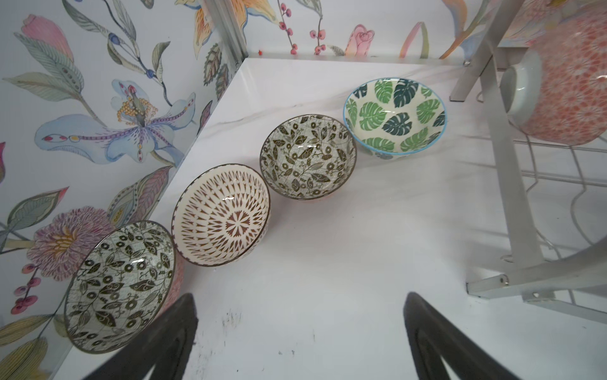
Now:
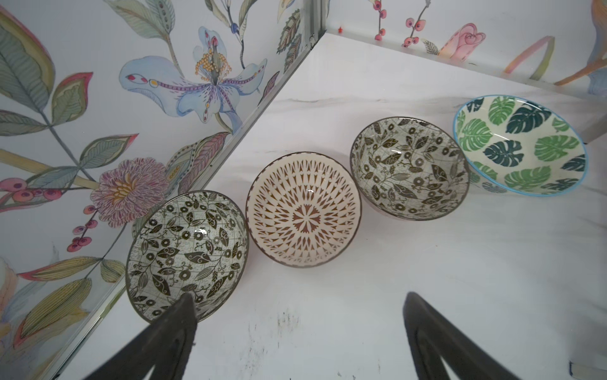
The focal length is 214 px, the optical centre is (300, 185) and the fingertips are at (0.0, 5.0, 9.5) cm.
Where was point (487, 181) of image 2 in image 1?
[376, 152]
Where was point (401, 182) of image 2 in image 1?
[318, 171]
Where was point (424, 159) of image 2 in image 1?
[330, 146]
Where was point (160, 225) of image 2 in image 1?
[98, 264]
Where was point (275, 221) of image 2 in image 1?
[209, 233]
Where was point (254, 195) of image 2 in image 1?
[180, 214]
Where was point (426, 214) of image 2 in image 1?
[331, 191]
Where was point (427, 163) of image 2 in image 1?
[334, 149]
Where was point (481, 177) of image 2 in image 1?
[370, 149]
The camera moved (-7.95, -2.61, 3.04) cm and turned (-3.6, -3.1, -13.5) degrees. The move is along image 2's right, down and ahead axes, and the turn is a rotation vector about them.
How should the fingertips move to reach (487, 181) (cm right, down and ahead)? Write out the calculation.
Same point in image 1: (376, 152)
Lens distortion: small
Corrected for the turn = (376, 152) rotated by (3.6, 3.1, 13.5) degrees = (397, 158)
Shift in x = 397 - 487 = -90 px
Pixels from centre = 397 - 300 = 97 px
Depth = (focal length * move right - pixels from centre * move ahead) / shift = (214 * (-7.95) - 97 * 3.04) / (-90) = (-1701.3 - 294.88) / (-90) = -1996.18 / (-90) = 22.2 cm
Right of the camera: about 19.5 cm
Down from the camera: about -0.3 cm
Offset = (right, down, depth) - fingertips = (19.5, -0.3, 22.2) - (0.0, 5.0, 9.5) = (19.5, -5.3, 12.7) cm
Between the fingers? no
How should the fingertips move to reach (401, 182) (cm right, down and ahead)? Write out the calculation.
Same point in image 1: (318, 171)
Lens distortion: small
Corrected for the turn = (318, 171) rotated by (3.6, 3.1, 13.5) degrees = (334, 163)
Shift in x = 334 - 401 = -67 px
Pixels from centre = 334 - 300 = 34 px
Depth = (focal length * move right - pixels from centre * move ahead) / shift = (214 * (-7.95) - 34 * 3.04) / (-67) = (-1701.3 - 103.36) / (-67) = -1804.66 / (-67) = 26.9 cm
Right of the camera = (x - centre x) * depth / focal length = (401 - 300) * 26.9 / 214 = 12.7 cm
Down from the camera = (y - centre y) * depth / focal length = (182 - 185) * 26.9 / 214 = -0.4 cm
Offset = (right, down, depth) - fingertips = (12.7, -0.4, 26.9) - (0.0, 5.0, 9.5) = (12.7, -5.4, 17.4) cm
Between the fingers? no
